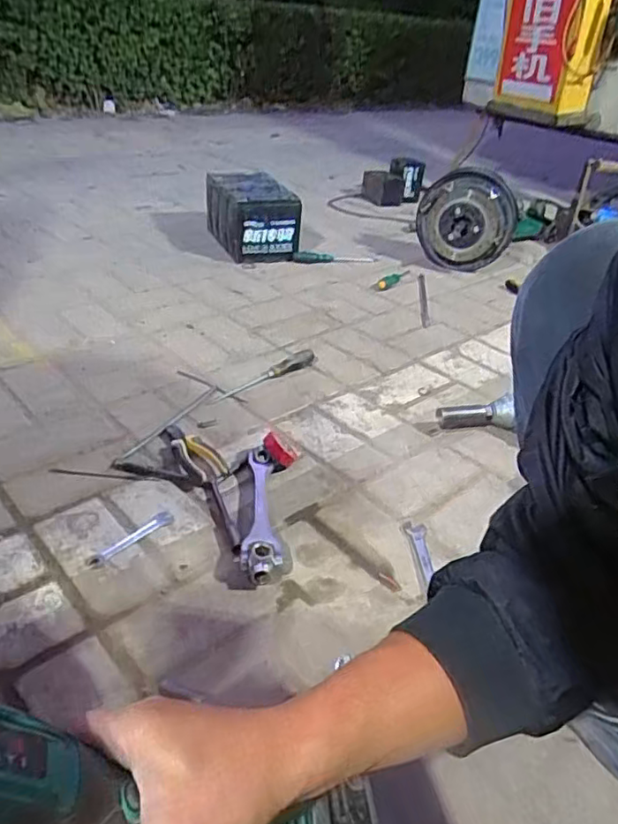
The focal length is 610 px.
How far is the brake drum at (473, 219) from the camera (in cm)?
164.5
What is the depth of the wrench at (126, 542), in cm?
75.1
